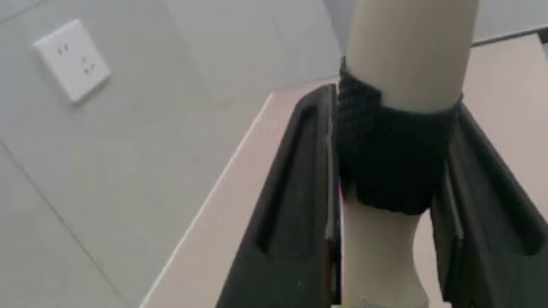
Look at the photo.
The spot at [169, 270] — depth? (in mm) Leave out the unit. Answer: 800
Which sits closer to the camera, the knife handle located at [415, 0] or the spot at [499, 70], in this frame? Answer: knife handle located at [415, 0]
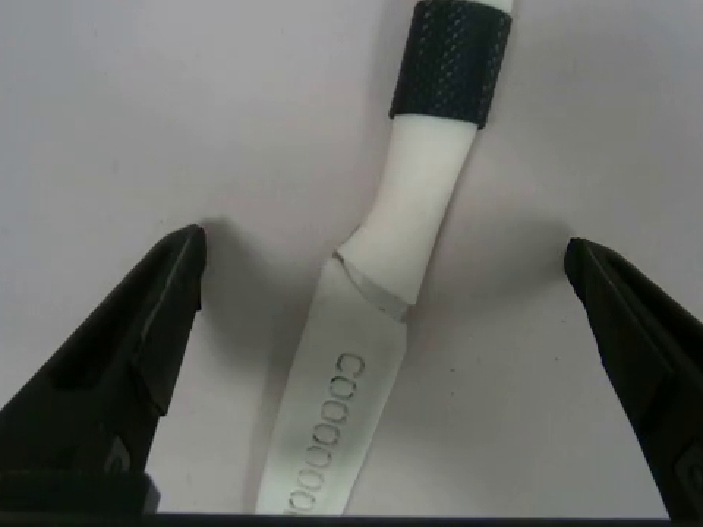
The spot at [396, 333] — depth? (in mm) Leave out the unit. Answer: 156
Which sits closer to the camera, the spot at [670, 445] or the spot at [588, 215], in this frame? Answer: spot at [670, 445]
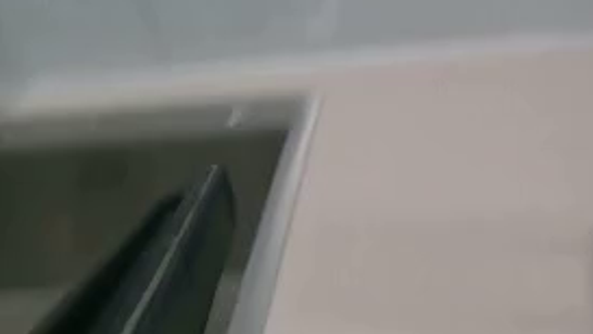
The spot at [242, 326] — depth? (in mm) Leave out the unit. Answer: 473
Which sits closer to the camera, the spot at [435, 16] or the spot at [426, 124], in this frame? Answer: spot at [426, 124]
